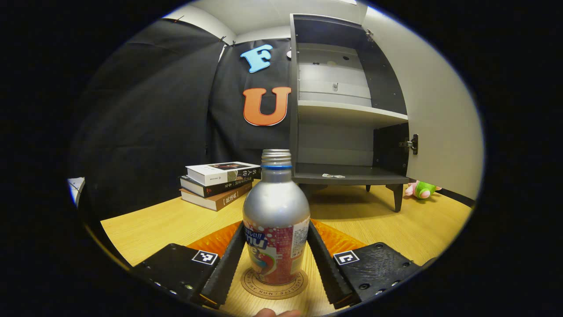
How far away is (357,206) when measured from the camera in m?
0.40

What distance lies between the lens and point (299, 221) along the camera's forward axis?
9.8 centimetres

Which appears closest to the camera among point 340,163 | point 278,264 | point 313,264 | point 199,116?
point 278,264

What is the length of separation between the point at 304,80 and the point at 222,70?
0.70 m

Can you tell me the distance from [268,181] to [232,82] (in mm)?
980

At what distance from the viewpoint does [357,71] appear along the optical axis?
50.1 cm

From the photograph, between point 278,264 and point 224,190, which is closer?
point 278,264

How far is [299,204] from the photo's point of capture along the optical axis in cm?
10.4

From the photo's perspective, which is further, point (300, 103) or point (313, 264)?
point (300, 103)

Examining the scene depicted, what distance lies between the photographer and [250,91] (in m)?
0.77

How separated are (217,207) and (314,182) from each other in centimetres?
28.2

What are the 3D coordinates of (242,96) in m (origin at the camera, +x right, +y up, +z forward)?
(-0.241, 0.453, 0.780)

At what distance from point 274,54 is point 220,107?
0.62 meters

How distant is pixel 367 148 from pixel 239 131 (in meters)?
0.67

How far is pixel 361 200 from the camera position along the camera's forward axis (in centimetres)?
45.0

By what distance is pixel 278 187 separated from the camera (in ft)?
0.35

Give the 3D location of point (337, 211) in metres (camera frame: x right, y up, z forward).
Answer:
(0.175, -0.179, 0.381)

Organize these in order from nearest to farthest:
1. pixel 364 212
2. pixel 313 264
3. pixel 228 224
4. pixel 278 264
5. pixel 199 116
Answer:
pixel 278 264 < pixel 313 264 < pixel 228 224 < pixel 364 212 < pixel 199 116

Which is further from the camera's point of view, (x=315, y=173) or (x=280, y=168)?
(x=315, y=173)

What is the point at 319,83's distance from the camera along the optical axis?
21.05 inches

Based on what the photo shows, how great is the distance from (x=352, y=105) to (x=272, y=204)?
314 millimetres

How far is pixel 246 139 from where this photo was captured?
76.8 cm

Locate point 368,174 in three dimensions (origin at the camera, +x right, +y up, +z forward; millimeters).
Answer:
(260, -46, 355)
